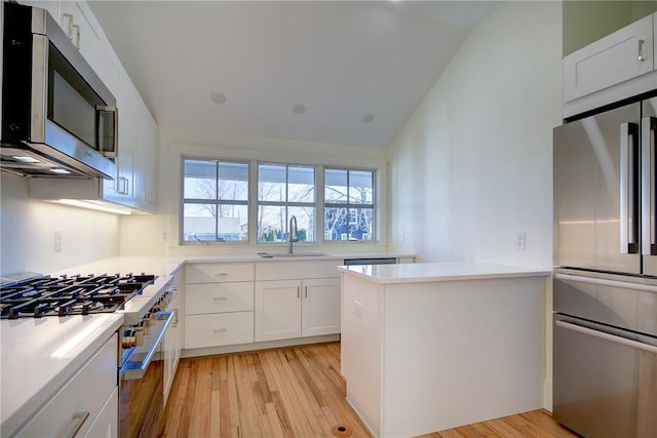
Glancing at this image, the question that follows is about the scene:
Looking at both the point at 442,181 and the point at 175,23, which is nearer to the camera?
the point at 175,23

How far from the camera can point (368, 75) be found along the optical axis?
10.3ft

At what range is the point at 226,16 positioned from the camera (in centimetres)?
250

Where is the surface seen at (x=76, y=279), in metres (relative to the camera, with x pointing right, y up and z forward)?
(-1.19, -0.29, 1.54)

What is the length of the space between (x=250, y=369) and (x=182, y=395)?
575 mm

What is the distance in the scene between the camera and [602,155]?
1763mm

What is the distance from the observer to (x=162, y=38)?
2.58 meters

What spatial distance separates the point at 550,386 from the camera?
2.10 m

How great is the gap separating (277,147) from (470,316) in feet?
8.83

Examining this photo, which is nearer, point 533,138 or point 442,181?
point 533,138

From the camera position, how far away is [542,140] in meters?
2.20

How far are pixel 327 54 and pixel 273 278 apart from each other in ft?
6.89

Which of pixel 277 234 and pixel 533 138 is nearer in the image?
pixel 533 138

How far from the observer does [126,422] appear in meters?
1.11

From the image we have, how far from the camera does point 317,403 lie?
2172mm

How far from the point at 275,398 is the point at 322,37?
282 cm

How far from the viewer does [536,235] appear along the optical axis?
2211mm

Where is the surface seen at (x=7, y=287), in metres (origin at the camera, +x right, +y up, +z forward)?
(-1.28, -0.28, 1.31)

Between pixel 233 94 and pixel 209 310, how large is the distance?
202 cm

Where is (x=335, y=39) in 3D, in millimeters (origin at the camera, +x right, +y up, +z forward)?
(57, 1528, 2779)

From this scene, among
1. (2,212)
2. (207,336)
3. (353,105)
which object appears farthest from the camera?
(353,105)

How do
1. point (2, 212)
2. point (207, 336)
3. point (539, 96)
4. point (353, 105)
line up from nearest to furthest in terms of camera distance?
point (2, 212) → point (539, 96) → point (207, 336) → point (353, 105)

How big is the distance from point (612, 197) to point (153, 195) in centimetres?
340
